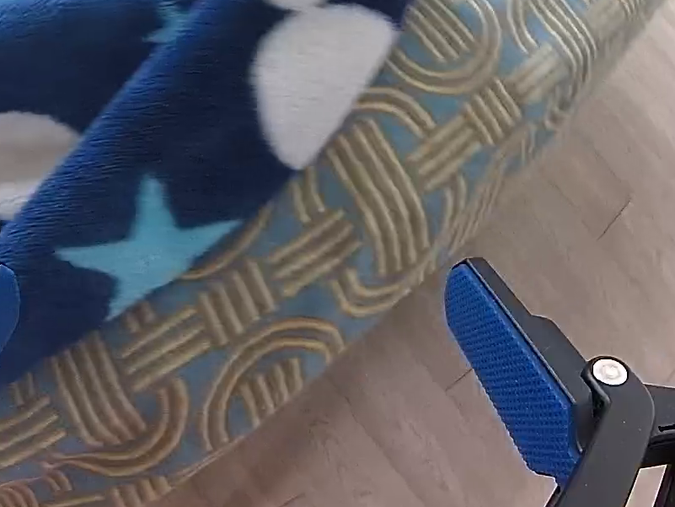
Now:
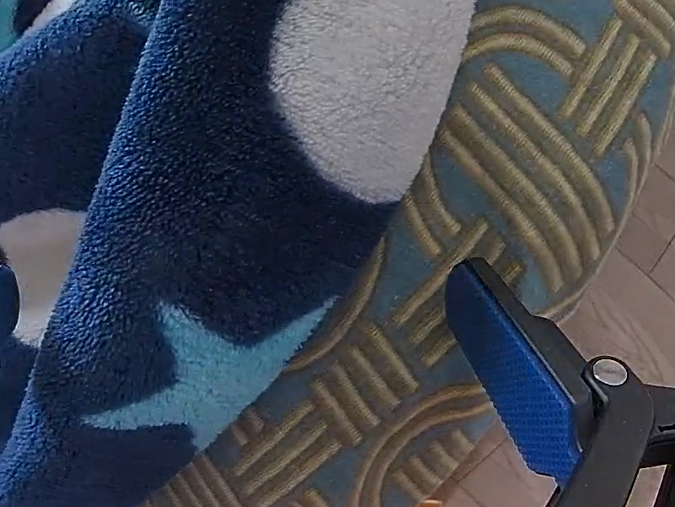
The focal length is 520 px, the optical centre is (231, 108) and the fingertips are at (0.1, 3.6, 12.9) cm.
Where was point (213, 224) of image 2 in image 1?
[193, 137]
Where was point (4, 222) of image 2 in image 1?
out of view
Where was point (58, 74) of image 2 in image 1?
[90, 22]
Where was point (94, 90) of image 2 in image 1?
[110, 43]
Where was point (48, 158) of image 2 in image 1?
[55, 77]
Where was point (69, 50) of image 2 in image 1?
[107, 9]
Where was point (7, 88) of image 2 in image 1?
[45, 16]
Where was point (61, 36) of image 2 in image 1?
out of view
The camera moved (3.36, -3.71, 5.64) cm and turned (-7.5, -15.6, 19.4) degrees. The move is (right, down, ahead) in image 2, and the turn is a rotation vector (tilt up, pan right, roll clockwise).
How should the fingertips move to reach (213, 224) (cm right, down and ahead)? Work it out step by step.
Match in image 1: (193, 137)
Lens distortion: small
Without the rotation = (193, 137) rotated by (7.5, 15.6, -19.4) degrees = (334, 57)
Disparity in y = 57 - 224 = -167 px
Pixels from centre = 57 - 108 = -51 px
Depth = (focal length * move down - pixels from centre * move ahead) / disparity = (520 * (-3.71) - (-51) * 5.64) / (-167) = (-1929.2 - (-287.64)) / (-167) = -1641.56 / (-167) = 9.8 cm
Right of the camera = (x - centre x) * depth / focal length = (213 - 231) * 9.8 / 520 = -0.3 cm
Down from the camera = (y - centre y) * depth / focal length = (224 - 108) * 9.8 / 520 = 2.2 cm
From the fingertips = (right, down, depth) - fingertips = (-0.3, 2.2, 9.8) - (0.1, 3.6, 12.9) = (-0.4, -1.4, -3.1) cm
If I closed now, would that point be between the fingertips? no
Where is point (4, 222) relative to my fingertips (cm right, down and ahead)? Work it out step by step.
Match in image 1: out of view, so can't triangulate
Estimated depth ≈ 15.2 cm
Right of the camera ≈ -7.3 cm
Down from the camera ≈ 3.6 cm
From the fingertips = (right, down, depth) - fingertips = (-7.3, 3.6, 15.2) - (0.1, 3.6, 12.9) = (-7.4, 0.0, 2.3) cm
If I closed now, would that point be between the fingertips? no
